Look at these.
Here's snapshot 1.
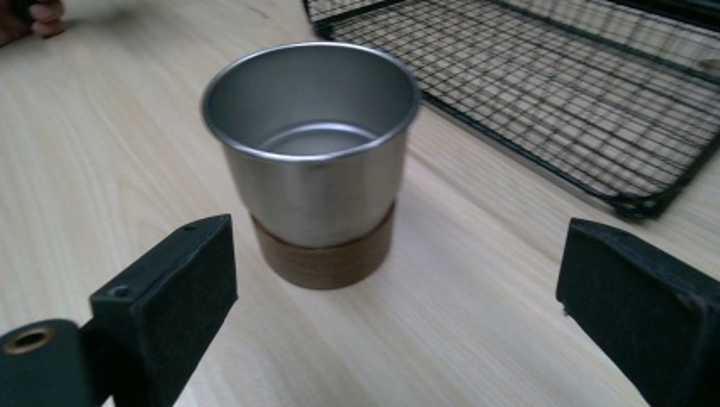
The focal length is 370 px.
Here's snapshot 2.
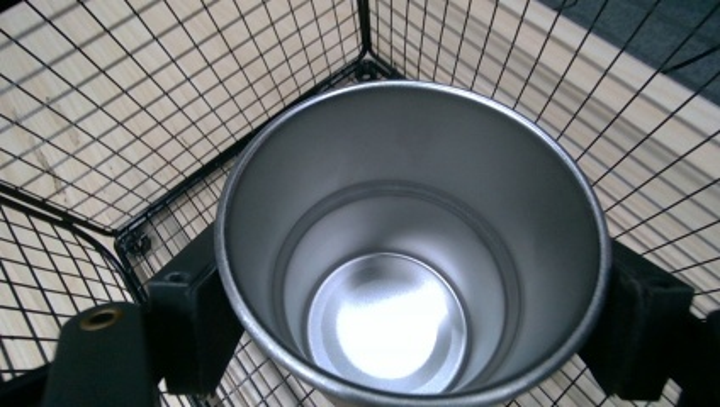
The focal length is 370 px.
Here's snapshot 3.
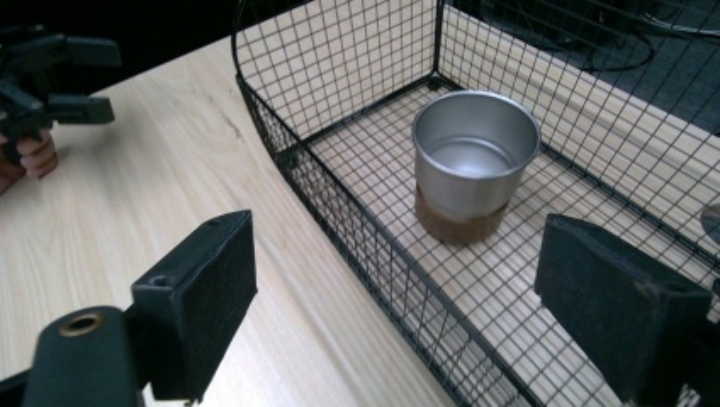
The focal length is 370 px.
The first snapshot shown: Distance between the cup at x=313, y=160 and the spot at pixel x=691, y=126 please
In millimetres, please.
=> 297 millimeters
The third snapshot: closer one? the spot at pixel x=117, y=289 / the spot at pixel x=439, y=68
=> The spot at pixel x=117, y=289
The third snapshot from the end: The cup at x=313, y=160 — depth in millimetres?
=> 111 millimeters
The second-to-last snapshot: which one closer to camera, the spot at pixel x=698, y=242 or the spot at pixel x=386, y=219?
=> The spot at pixel x=386, y=219
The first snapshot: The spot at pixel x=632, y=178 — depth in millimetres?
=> 225 millimeters
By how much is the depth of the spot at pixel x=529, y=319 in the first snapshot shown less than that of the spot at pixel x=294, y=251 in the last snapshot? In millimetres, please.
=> 133 millimeters
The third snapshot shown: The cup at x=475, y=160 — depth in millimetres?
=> 266 millimeters
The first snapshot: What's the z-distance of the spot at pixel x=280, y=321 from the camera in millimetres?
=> 164 millimeters
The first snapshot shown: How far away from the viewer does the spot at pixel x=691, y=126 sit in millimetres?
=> 262 millimeters
